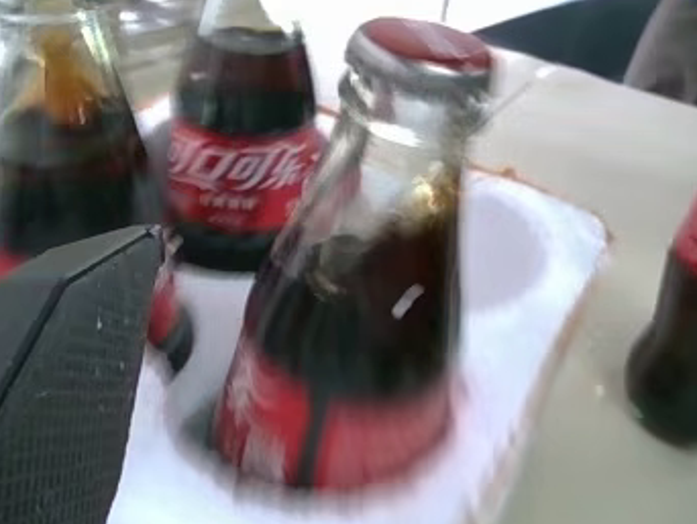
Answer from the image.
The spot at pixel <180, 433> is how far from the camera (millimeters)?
183
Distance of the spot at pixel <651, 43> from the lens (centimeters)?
84.6
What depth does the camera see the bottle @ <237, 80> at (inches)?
10.0
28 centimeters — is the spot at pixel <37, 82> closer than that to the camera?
Yes
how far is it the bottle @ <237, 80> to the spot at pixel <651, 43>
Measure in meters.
0.717
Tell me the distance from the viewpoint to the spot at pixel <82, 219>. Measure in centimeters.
19.6
